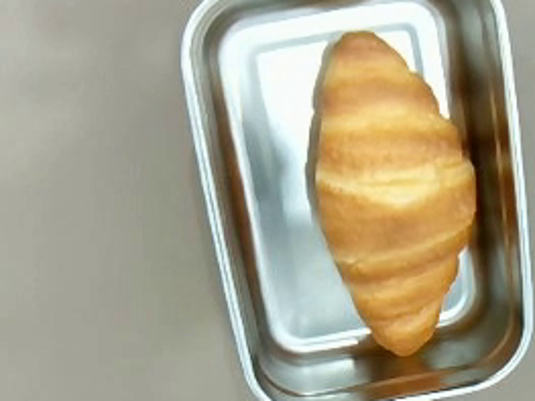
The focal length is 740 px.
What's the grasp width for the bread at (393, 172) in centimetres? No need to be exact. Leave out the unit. 7
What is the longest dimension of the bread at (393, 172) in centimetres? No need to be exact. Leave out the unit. 14
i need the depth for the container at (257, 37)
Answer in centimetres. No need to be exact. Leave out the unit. 31
